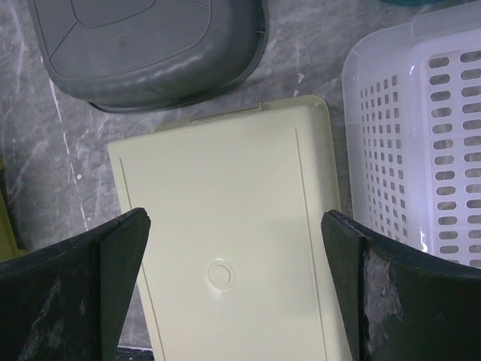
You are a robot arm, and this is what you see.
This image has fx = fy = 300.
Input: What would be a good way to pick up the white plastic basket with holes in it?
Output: Grip it by its rim.
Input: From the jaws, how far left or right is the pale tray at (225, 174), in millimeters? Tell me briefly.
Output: Just about 14 millimeters left.
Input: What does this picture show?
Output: Two dark gripper fingers are over a flat cream plastic piece on a grey marbled surface, with a dark grey plastic item and a white slotted basket nearby.
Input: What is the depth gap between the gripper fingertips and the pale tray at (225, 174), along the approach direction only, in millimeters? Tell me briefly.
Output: Approx. 76 millimeters.
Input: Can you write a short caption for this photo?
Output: A gripper above plastic household items on a grey marbled surface.
